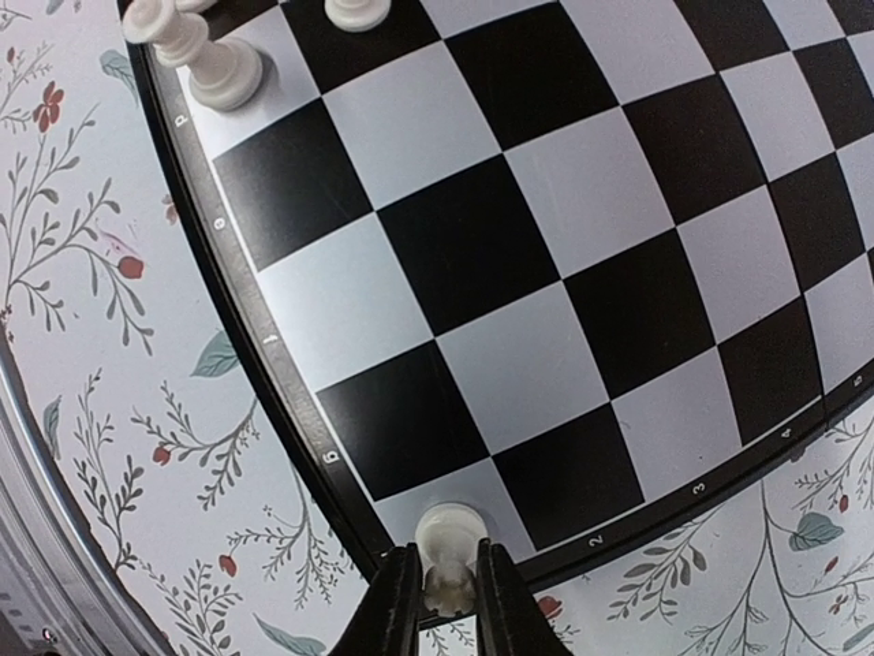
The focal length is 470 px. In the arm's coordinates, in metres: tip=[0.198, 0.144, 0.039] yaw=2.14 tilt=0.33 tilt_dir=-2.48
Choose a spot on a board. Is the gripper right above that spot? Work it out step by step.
Board: at (533, 252)
Spot straight below the gripper: (446, 540)
Offset right in the image ≈ 0.020 m
Offset up in the image ≈ 0.067 m
Image right, in the arm's axes = (cos(yaw), sin(yaw)) = (cos(2.14), sin(2.14)) = (-0.539, 0.842)
Image up, in the arm's axes = (-sin(yaw), cos(yaw)) = (-0.842, -0.539)
Move = offset right × image right + offset up × image up = 0.020 × (-0.539, 0.842) + 0.067 × (-0.842, -0.539) = (-0.067, -0.019) m
Goal = tip + move = (0.198, 0.144) + (-0.067, -0.019) = (0.131, 0.125) m
Length of the move = √((-0.067)² + (-0.019)²) = 0.070 m
Lined up (within 0.02 m)? 0.070 ≥ 0.02, so no
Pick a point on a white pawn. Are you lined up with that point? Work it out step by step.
White pawn: at (226, 69)
Spot straight below the gripper: (446, 540)
Offset right in the image ≈ -0.047 m
Offset up in the image ≈ 0.112 m
Image right, in the arm's axes = (cos(yaw), sin(yaw)) = (cos(2.14), sin(2.14)) = (-0.539, 0.842)
Image up, in the arm's axes = (-sin(yaw), cos(yaw)) = (-0.842, -0.539)
Move = offset right × image right + offset up × image up = -0.047 × (-0.539, 0.842) + 0.112 × (-0.842, -0.539) = (-0.069, -0.100) m
Goal = tip + move = (0.198, 0.144) + (-0.069, -0.100) = (0.129, 0.044) m
Length of the move = √((-0.069)² + (-0.100)²) = 0.121 m
Lined up (within 0.02 m)? 0.121 ≥ 0.02, so no
